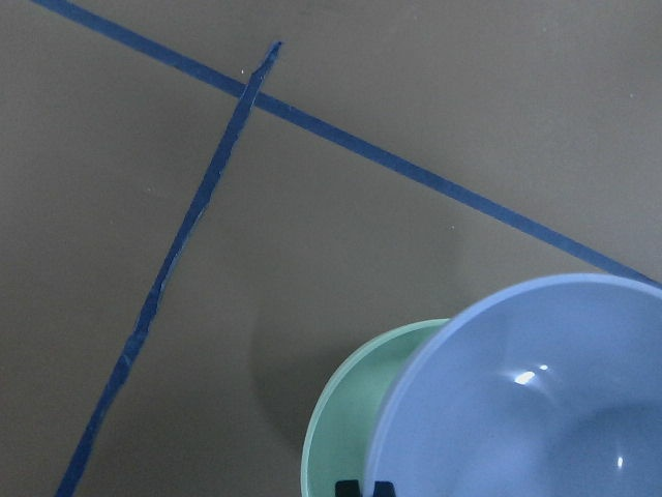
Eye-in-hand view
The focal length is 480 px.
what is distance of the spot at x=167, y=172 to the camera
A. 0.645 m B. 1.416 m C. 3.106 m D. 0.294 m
D. 0.294 m
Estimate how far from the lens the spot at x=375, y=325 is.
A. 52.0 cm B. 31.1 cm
B. 31.1 cm
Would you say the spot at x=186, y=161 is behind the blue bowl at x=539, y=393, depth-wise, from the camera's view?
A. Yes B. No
A. Yes
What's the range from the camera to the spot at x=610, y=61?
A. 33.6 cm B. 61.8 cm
A. 33.6 cm
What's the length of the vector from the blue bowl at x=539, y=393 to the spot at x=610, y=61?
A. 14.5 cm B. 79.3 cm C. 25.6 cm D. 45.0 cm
C. 25.6 cm
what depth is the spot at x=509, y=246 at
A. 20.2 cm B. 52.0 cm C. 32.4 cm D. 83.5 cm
C. 32.4 cm
